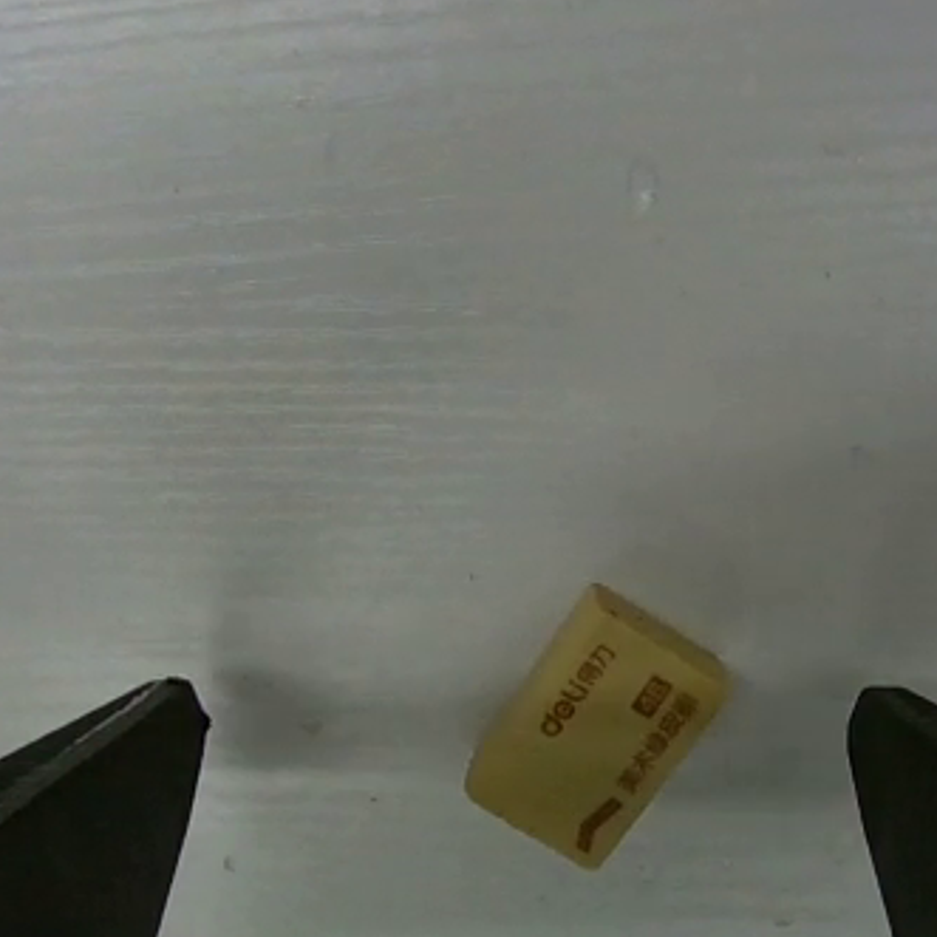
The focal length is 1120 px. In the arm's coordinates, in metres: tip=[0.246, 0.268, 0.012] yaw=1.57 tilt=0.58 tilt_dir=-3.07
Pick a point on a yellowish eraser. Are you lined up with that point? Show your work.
Yellowish eraser: pixel (593, 726)
Where the gripper would land: (519, 712)
Gap right in the picture ≈ 0.009 m
Gap up in the picture ≈ 0.000 m
Picture right, in the arm's axes = (cos(yaw), sin(yaw)) = (cos(1.57), sin(1.57)) = (0.001, 1.000)
Picture up, in the arm's axes = (-sin(yaw), cos(yaw)) = (-1.000, 0.001)
Move = gap right × picture right + gap up × picture up = 0.009 × (0.001, 1.000) + 0.000 × (-1.000, 0.001) = (0.000, 0.009) m
New position = tip + move = (0.246, 0.268) + (0.000, 0.009) = (0.246, 0.277) m
Distance to move = √(0.000² + 0.009²) = 0.009 m
Lined up (within 0.02 m)? 0.009 < 0.02, so yes
